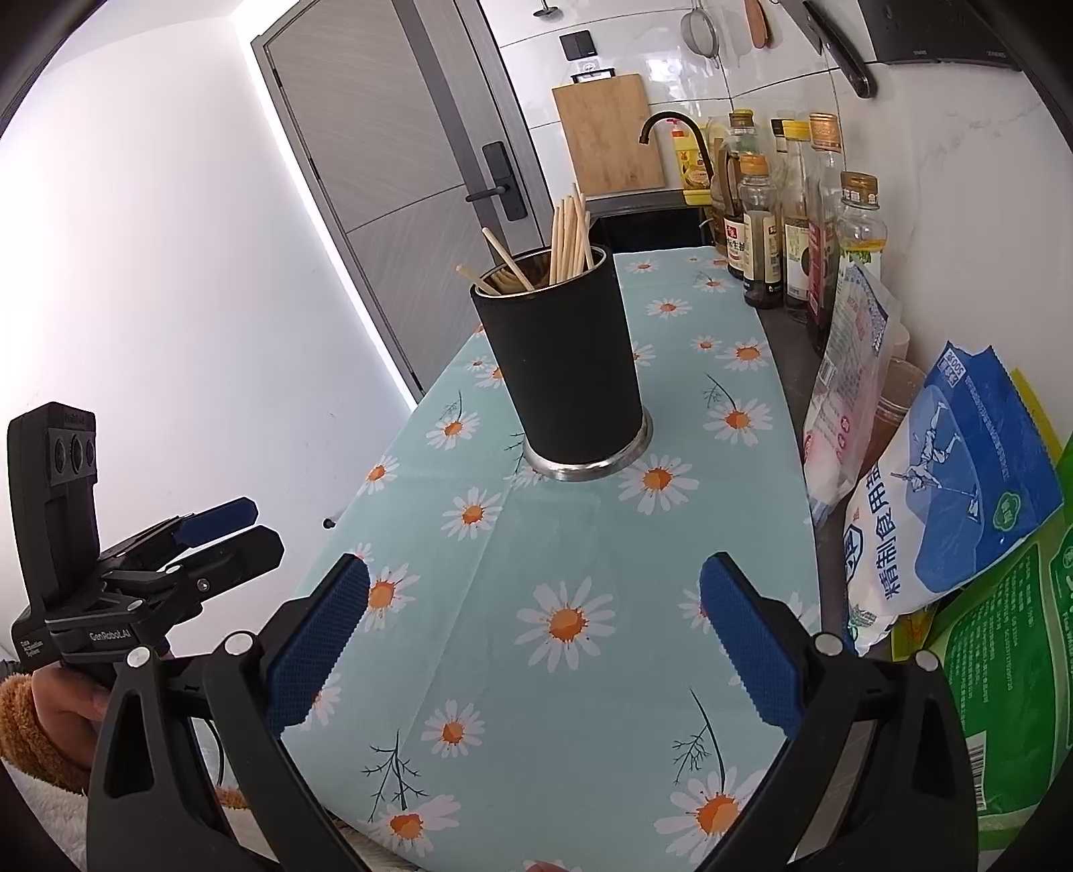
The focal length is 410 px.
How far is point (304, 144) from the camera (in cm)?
110.0
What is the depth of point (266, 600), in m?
1.22
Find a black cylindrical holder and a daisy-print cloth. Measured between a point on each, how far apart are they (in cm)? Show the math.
Black cylindrical holder: at (560, 340), depth ≈ 26.3 cm
Daisy-print cloth: at (534, 688), depth ≈ 22.0 cm
Offset in the image plane ≈ 21.7 cm
Depth offset = 26.3 − 22.0 = 4.3 cm
Straight-line distance = √(offset in the image plane² + depth offset²) = √(21.7² + 4.3²) = 22.1 cm
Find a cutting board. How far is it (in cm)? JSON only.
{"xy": [605, 113], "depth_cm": 84.9}
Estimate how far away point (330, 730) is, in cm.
21.9
